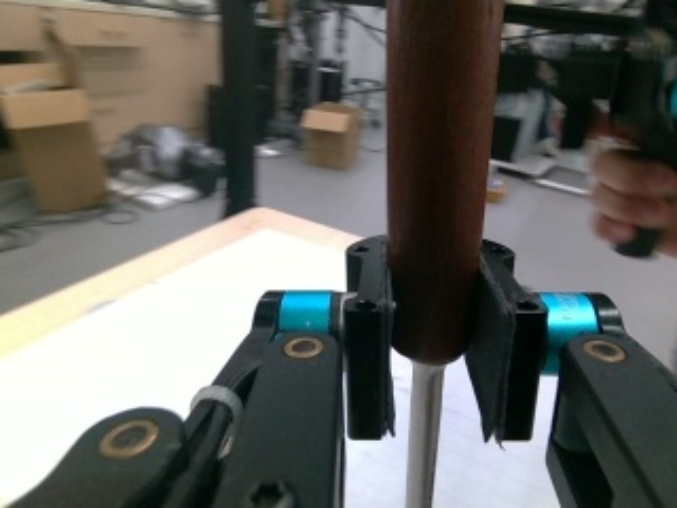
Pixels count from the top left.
Seen from the camera, of the spot at pixel <576, 358> and the spot at pixel <163, 233> the further one is the spot at pixel <163, 233>.
In camera coordinates, the spot at pixel <464, 176> has a depth of 0.08m.
The distance between the lens and the spot at pixel <324, 26> is 3.58m.
When the spot at pixel <307, 104> and the spot at pixel <212, 197> are compared by camera distance, the farther is the spot at pixel <307, 104>.
A string stretched from the spot at pixel <212, 197> to the spot at pixel <576, 358> would measure 2.49m.
